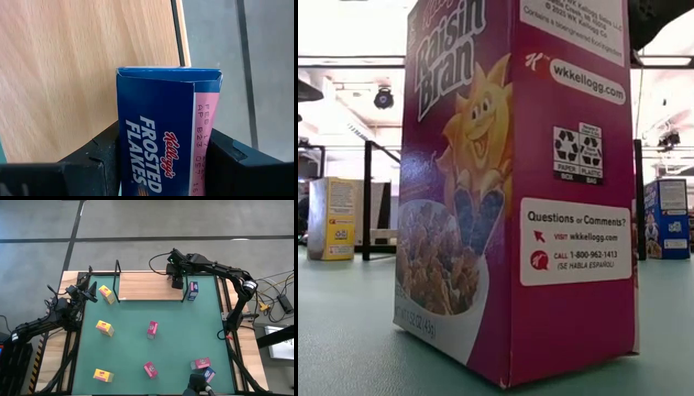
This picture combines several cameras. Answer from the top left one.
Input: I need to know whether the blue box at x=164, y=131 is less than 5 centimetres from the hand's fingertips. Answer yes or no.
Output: Yes.
